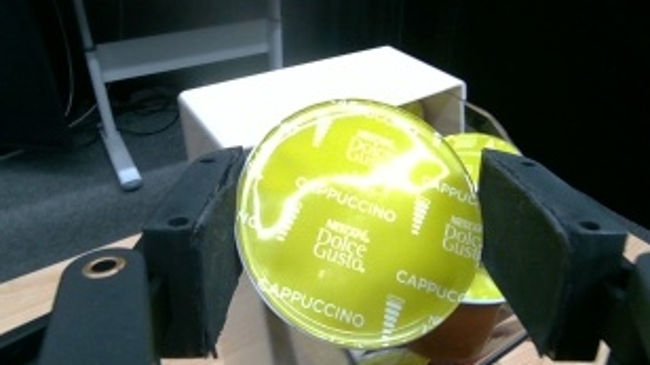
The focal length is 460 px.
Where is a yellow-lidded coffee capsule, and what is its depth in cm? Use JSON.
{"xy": [355, 220], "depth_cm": 8.3}
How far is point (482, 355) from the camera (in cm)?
17.3
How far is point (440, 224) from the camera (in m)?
0.085
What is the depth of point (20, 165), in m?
1.665
